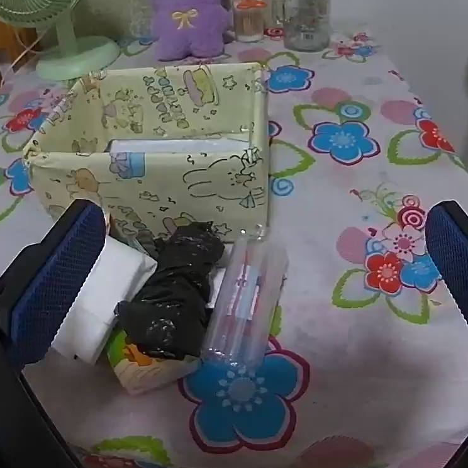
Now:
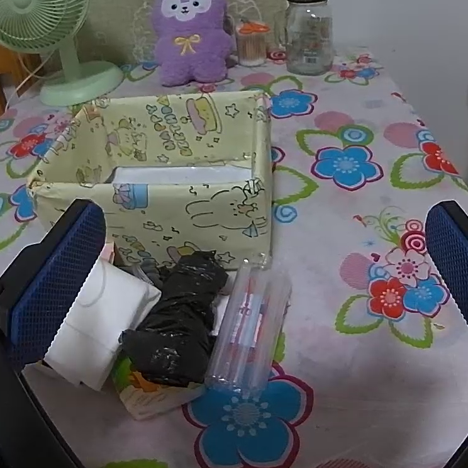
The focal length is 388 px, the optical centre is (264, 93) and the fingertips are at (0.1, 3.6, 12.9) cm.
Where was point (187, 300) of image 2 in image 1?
[183, 271]
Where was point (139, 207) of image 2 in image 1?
[135, 176]
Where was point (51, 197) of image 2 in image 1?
[47, 167]
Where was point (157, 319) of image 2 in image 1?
[153, 290]
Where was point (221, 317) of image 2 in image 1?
[217, 289]
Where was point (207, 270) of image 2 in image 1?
[204, 241]
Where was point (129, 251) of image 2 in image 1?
[124, 222]
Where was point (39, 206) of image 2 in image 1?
[34, 177]
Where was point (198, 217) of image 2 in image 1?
[195, 187]
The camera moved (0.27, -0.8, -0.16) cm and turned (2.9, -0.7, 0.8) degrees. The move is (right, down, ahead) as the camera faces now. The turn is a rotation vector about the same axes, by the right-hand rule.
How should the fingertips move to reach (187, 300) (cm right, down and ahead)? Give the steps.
Match in image 1: (183, 271)
Lens distortion: too large to triangulate
Depth by eye ≈ 22.8 cm
Right of the camera ≈ -5.1 cm
Down from the camera ≈ 13.7 cm
From the fingertips = (right, down, depth) - fingertips = (-5.1, 13.7, 22.8) - (0.1, 3.6, 12.9) = (-5.2, 10.1, 9.9) cm
Between the fingers? no
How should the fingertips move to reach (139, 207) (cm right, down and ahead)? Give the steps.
Match in image 1: (135, 176)
Lens distortion: too large to triangulate
Depth by eye ≈ 26.5 cm
Right of the camera ≈ -9.1 cm
Down from the camera ≈ 8.3 cm
From the fingertips = (right, down, depth) - fingertips = (-9.1, 8.3, 26.5) - (0.1, 3.6, 12.9) = (-9.2, 4.7, 13.6) cm
Between the fingers? no
